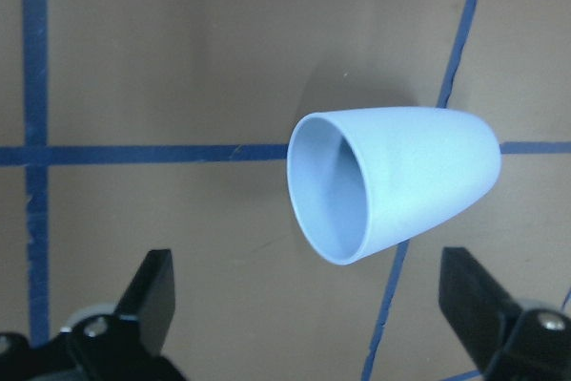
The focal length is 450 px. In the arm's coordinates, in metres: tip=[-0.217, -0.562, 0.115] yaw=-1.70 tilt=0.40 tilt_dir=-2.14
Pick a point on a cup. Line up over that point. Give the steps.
Cup: at (390, 181)
Going straight down, the gripper lands at: (231, 157)
Offset right in the picture ~ 0.056 m
Offset up in the picture ~ 0.006 m, after correcting for the viewing angle (in raw pixels, the point is below the landing spot)
Picture right, in the arm's axes = (cos(yaw), sin(yaw)) = (cos(-1.70), sin(-1.70)) = (-0.129, -0.992)
Picture up, in the arm's axes = (-sin(yaw), cos(yaw)) = (0.992, -0.129)
Move = offset right * picture right + offset up * picture up = 0.056 * (-0.129, -0.992) + 0.006 * (0.992, -0.129) = (-0.001, -0.056) m
New position = tip + move = (-0.217, -0.562) + (-0.001, -0.056) = (-0.218, -0.618) m
Distance to move = sqrt((-0.001)**2 + (-0.056)**2) = 0.056 m
Lined up already (within 0.02 m)? 0.056 >= 0.02, so no
